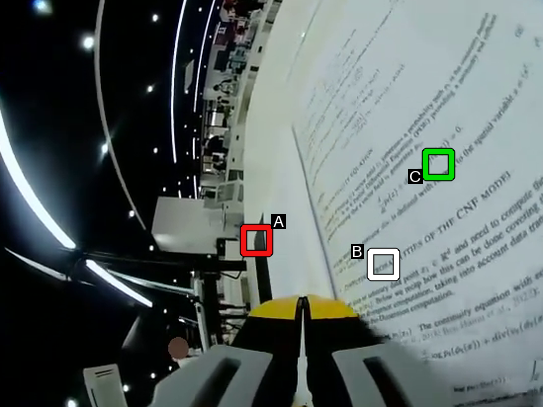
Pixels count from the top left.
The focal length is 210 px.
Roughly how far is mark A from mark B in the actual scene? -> It's about 344mm.
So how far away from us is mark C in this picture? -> 49mm, roughly.
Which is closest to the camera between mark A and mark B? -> Mark B is closer to the camera.
